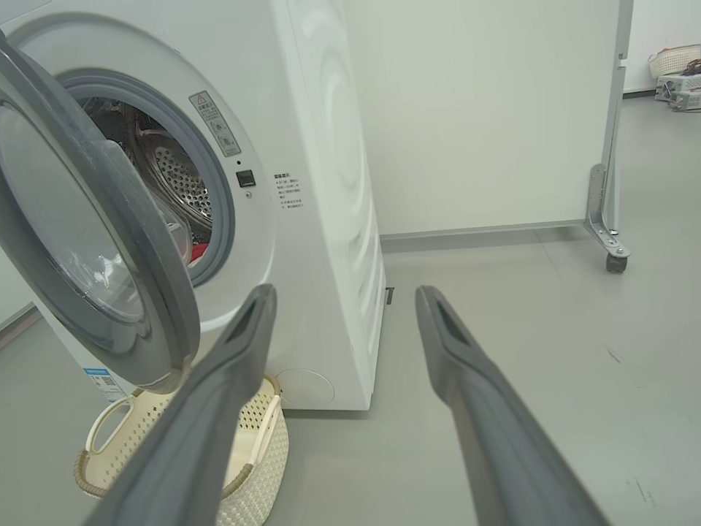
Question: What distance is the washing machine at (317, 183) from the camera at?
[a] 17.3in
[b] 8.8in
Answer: [a]

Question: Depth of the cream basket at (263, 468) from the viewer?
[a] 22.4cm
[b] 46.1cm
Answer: [b]

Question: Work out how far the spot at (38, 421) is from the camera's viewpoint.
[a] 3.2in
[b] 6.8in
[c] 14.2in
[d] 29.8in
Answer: [d]

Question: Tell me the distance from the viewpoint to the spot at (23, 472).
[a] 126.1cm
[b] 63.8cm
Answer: [b]

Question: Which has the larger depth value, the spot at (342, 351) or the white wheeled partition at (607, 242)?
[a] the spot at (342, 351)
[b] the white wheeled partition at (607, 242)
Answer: [b]

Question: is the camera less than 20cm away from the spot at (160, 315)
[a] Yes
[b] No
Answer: [b]

